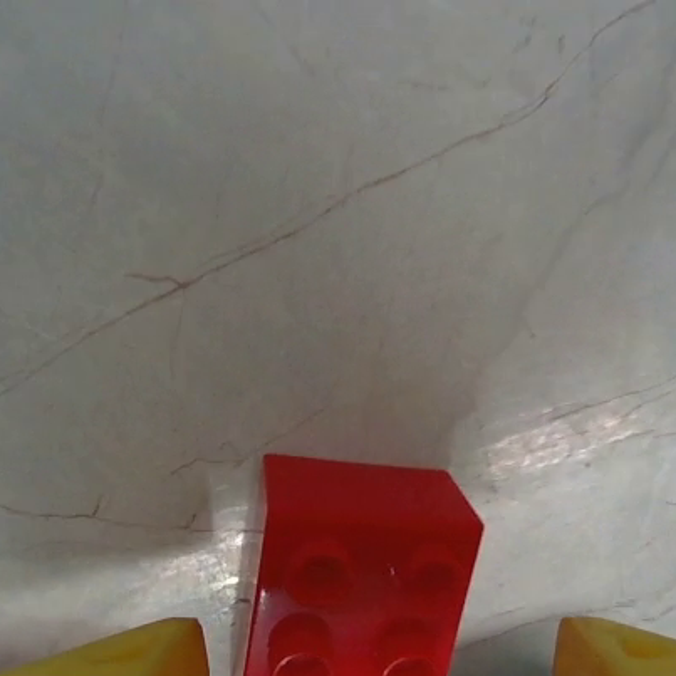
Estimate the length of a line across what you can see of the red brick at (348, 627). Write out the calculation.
Real size ~ 3.1 cm
Opposite edges: (251, 616), (454, 639)
Size in the image = sqrt((454 - 251)**2 + (639 - 616)**2) = 204 px
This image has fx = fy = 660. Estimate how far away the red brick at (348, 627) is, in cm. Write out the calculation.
Depth = focal length * real size / size in the image = 660 * 3.1 / 204 = 10.0 cm
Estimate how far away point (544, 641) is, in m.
0.130
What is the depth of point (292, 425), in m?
0.106
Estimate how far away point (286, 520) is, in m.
0.090
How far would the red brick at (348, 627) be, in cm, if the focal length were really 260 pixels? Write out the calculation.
Depth = focal length * real size / size in the image = 260 * 3.1 / 204 = 4.0 cm
